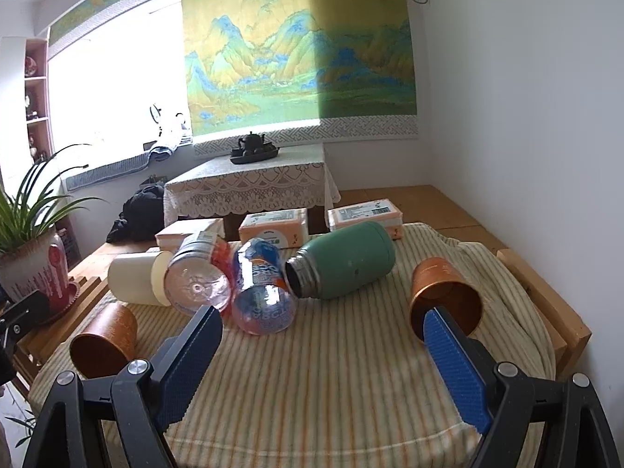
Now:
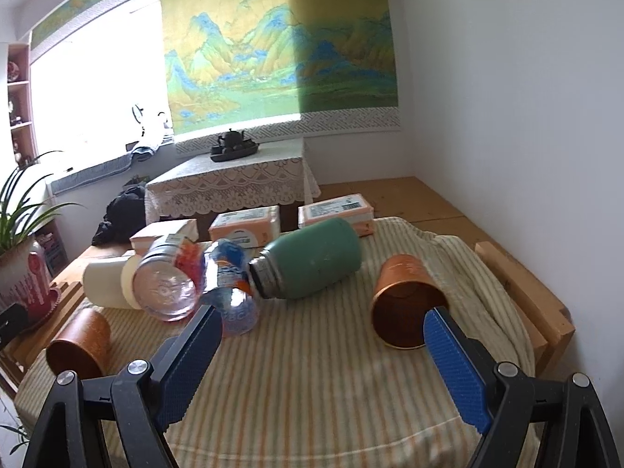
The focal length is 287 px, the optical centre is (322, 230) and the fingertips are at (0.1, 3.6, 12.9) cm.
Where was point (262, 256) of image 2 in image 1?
[300, 256]
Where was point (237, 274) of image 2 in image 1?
[274, 273]
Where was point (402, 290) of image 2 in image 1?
[438, 290]
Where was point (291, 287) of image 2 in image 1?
[326, 287]
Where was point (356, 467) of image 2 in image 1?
[397, 460]
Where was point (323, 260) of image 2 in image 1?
[360, 261]
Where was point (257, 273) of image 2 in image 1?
[295, 272]
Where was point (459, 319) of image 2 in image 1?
[488, 321]
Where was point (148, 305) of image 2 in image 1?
[177, 302]
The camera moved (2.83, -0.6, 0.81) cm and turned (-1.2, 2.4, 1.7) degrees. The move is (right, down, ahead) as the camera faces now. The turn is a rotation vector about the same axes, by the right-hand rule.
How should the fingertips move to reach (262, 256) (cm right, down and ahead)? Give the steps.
Match in image 1: (300, 256)
Lens distortion: small
Corrected for the turn = (300, 256) rotated by (1.2, -2.4, -1.7) degrees = (289, 251)
Disparity in x = 289 − 262 = 27 px
Pixels from centre = 289 − 322 = -33 px
Depth = (focal length × move right − pixels from centre × move ahead) / disparity = (287 × 2.83 − (-33) × 0.81) / 27 = (812.21 − (-26.73)) / 27 = 838.94 / 27 = 31.1 cm
Right of the camera = (x − centre x) × depth / focal length = (262 − 322) × 31.1 / 287 = -6.5 cm
Down from the camera = (y − centre y) × depth / focal length = (256 − 230) × 31.1 / 287 = 2.8 cm
Offset = (right, down, depth) − fingertips = (-6.5, 2.8, 31.1) − (0.1, 3.6, 12.9) = (-6.6, -0.8, 18.2) cm
Is that point where the fingertips would close? no
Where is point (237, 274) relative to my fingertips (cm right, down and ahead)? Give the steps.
Match in image 1: (274, 273)
Lens distortion: too large to triangulate
Estimated depth ≈ 29.6 cm
Right of the camera ≈ -9.1 cm
Down from the camera ≈ 4.8 cm
Offset = (right, down, depth) − fingertips = (-9.1, 4.8, 29.6) − (0.1, 3.6, 12.9) = (-9.2, 1.2, 16.7) cm
Is that point where the fingertips would close? no
